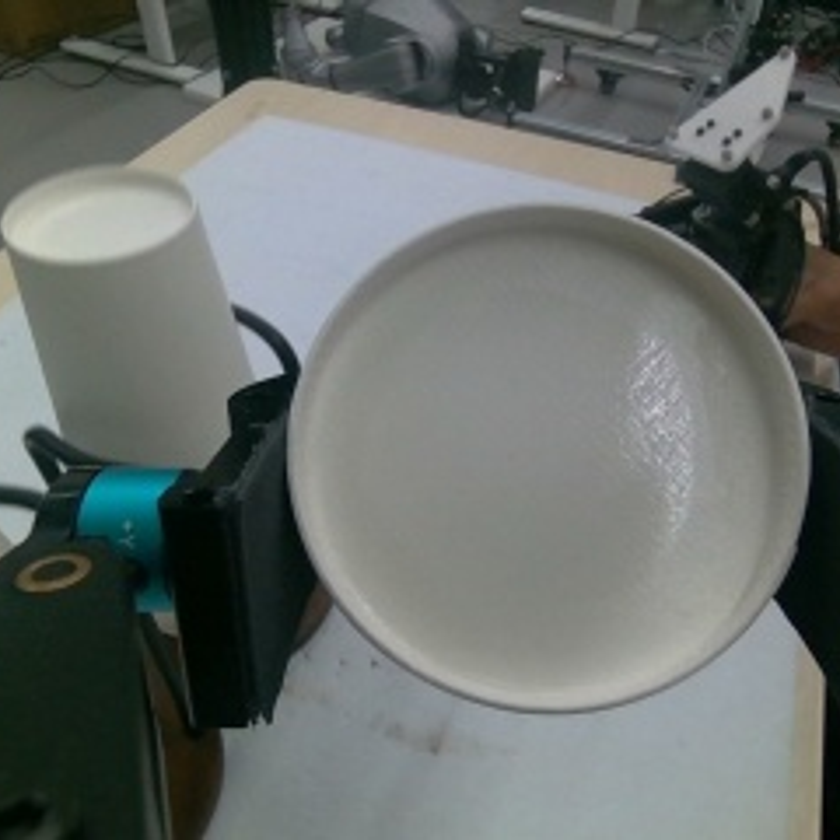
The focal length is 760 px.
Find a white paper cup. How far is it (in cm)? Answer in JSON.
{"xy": [138, 344], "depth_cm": 22.4}
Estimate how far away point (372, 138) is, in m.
0.687
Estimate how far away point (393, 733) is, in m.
0.314
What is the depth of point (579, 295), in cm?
9.1
